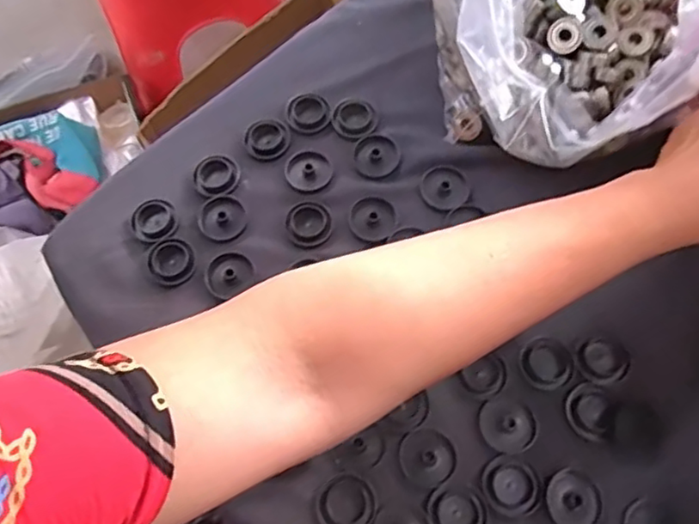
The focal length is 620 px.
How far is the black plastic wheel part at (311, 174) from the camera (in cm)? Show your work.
Edge pixels: (284, 171), (333, 171)
Actual span: about 3.5 cm
Span in the image = 333 - 284 = 49 px
Depth = focal length * actual span / span in the image = 620 * 3.5 / 49 = 44.3 cm
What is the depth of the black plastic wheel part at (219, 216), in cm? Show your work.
Edge pixels: (197, 219), (247, 219)
Actual span: about 3.4 cm
Span in the image = 247 - 197 = 50 px
Depth = focal length * actual span / span in the image = 620 * 3.4 / 50 = 42.2 cm
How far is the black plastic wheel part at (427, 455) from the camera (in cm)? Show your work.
Edge pixels: (426, 428), (426, 488)
Actual span: about 3.5 cm
Span in the image = 488 - 428 = 60 px
Depth = focal length * actual span / span in the image = 620 * 3.5 / 60 = 36.2 cm
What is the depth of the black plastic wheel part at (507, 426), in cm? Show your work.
Edge pixels: (479, 426), (536, 426)
Actual span: about 3.4 cm
Span in the image = 536 - 479 = 57 px
Depth = focal length * actual span / span in the image = 620 * 3.4 / 57 = 37.0 cm
